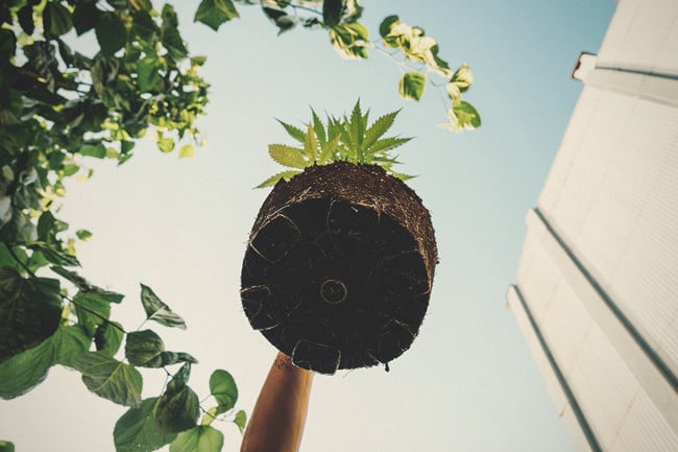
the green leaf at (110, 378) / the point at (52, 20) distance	0.505 m
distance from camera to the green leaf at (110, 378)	0.490 m
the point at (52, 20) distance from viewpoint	0.547 m
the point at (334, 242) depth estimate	0.727 m
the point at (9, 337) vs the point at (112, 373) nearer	the point at (9, 337)
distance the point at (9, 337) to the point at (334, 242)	0.475 m
